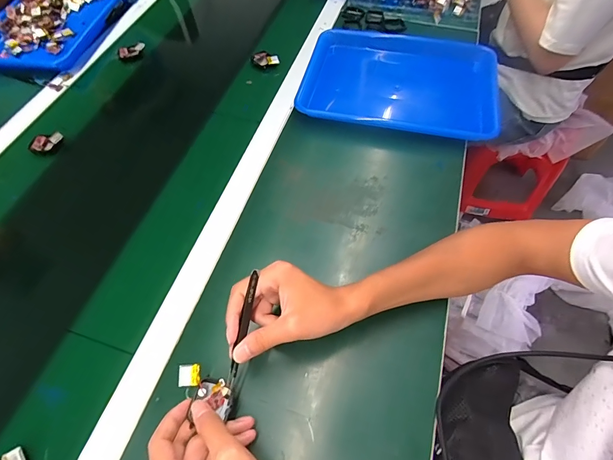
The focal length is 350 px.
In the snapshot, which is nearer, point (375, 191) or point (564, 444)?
point (564, 444)

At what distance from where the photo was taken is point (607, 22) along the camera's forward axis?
0.665 m

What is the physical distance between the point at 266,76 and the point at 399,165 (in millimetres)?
323

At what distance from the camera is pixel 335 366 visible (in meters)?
0.394

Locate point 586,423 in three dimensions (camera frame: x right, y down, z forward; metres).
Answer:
(0.266, 0.184, 0.331)

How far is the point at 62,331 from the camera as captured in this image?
79.3 cm

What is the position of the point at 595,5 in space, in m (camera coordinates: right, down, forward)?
(0.512, -0.399, 0.620)

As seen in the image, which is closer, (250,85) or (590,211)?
(250,85)

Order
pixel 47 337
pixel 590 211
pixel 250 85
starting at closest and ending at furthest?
pixel 250 85
pixel 47 337
pixel 590 211

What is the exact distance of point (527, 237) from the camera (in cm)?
39.2

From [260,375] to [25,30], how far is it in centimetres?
86.7

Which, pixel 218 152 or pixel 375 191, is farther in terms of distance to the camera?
pixel 218 152

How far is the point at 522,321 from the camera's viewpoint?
90.4 cm

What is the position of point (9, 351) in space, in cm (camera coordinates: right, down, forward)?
(-59.7, 24.5, 70.2)

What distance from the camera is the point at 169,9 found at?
2124 millimetres

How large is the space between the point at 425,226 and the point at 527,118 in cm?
59.8

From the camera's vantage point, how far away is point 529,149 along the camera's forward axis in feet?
3.198

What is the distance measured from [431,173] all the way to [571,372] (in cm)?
90.4

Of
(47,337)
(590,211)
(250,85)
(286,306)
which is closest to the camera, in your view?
(286,306)

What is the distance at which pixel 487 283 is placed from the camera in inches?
16.19

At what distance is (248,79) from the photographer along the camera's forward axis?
662mm

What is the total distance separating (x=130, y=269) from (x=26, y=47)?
0.593 m

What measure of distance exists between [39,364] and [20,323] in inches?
3.71
